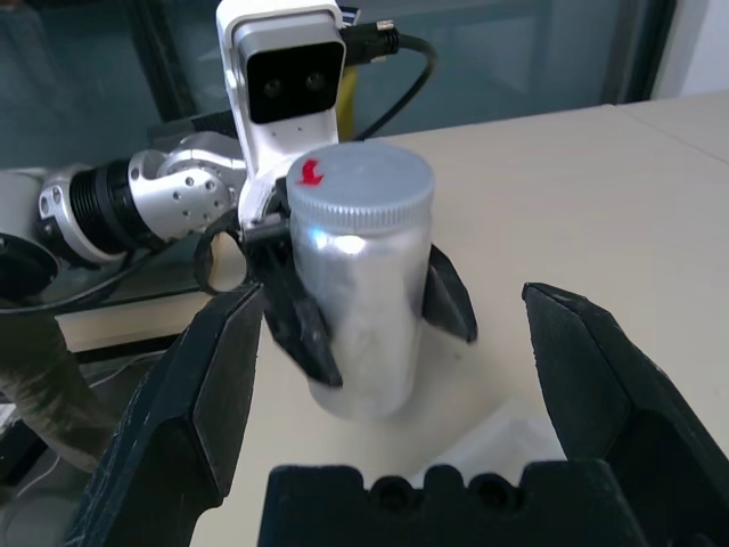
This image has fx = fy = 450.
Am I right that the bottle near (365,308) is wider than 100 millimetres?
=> no
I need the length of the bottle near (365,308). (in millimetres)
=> 118 millimetres
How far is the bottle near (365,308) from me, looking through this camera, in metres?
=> 0.168 metres
